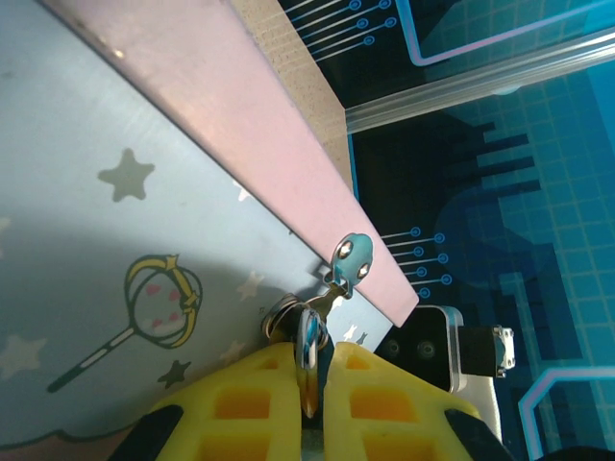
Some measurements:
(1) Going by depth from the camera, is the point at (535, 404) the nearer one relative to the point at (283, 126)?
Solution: No.
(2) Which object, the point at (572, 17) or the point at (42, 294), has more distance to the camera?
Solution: The more distant is the point at (572, 17).
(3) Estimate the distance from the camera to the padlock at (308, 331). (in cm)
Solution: Depth: 7.5cm.
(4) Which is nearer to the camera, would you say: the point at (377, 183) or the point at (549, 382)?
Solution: I'd say the point at (549, 382).
